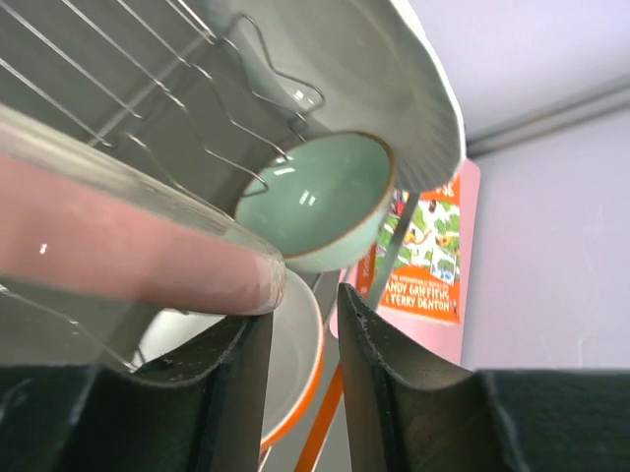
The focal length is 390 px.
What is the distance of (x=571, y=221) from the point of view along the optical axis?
1.489ft

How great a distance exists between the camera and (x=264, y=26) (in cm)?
25.0

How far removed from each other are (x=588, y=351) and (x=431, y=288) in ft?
0.544

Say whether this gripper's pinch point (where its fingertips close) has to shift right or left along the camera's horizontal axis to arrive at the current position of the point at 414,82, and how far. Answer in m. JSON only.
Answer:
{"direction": "right", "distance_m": 0.049}

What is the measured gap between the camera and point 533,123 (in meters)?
0.528

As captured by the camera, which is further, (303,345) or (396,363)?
(303,345)

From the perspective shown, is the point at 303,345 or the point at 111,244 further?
the point at 303,345

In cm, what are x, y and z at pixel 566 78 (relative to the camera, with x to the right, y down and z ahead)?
(31.0, -19.9, 47.0)

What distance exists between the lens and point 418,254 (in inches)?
16.60

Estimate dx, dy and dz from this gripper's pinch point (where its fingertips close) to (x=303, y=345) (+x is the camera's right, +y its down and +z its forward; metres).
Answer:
(-0.002, 0.030, 0.034)

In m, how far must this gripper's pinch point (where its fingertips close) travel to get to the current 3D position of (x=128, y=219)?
0.081

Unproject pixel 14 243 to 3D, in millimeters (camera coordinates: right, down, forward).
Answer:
(-51, 1, 65)

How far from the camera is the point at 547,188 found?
1.619 ft

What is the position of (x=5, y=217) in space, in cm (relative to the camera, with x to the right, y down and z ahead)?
(-5.1, -0.4, 6.3)

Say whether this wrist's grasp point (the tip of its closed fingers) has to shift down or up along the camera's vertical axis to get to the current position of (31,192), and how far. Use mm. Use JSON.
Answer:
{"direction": "up", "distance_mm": 28}

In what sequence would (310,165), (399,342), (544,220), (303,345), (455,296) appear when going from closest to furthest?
(399,342), (303,345), (310,165), (455,296), (544,220)

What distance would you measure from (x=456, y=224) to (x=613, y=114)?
0.233 m

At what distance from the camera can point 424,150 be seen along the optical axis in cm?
22.1

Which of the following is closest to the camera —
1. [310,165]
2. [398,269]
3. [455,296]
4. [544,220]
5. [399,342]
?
[399,342]

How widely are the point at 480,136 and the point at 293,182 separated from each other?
0.404 meters

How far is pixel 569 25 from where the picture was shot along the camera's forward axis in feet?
1.350

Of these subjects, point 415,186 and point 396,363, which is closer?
point 396,363

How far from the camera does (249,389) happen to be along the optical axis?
89mm

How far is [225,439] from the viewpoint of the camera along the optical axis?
6.6 cm

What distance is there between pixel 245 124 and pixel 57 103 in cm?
14.1

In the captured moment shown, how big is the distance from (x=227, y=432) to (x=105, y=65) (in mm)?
294

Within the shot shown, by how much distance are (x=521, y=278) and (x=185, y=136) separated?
41.7 cm
